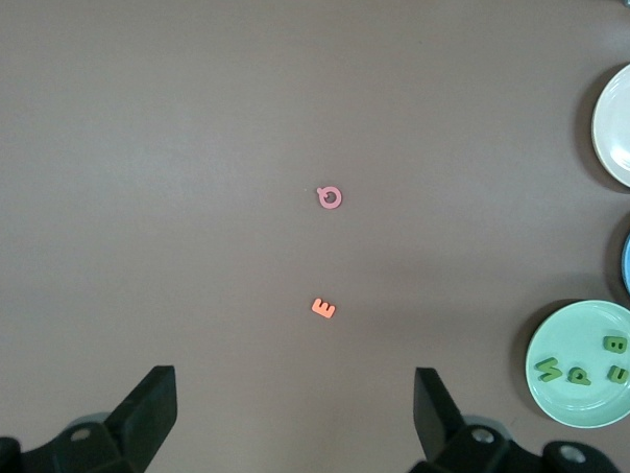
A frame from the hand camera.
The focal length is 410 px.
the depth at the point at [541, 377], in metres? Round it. That's 0.62 metres.
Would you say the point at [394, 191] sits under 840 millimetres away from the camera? Yes.
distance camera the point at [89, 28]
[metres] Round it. It's 0.59 metres away.
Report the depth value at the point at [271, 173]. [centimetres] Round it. Somewhere near 60 centimetres.
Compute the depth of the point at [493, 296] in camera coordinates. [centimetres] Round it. 62 centimetres, roughly.
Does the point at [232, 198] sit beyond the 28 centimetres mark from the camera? Yes.
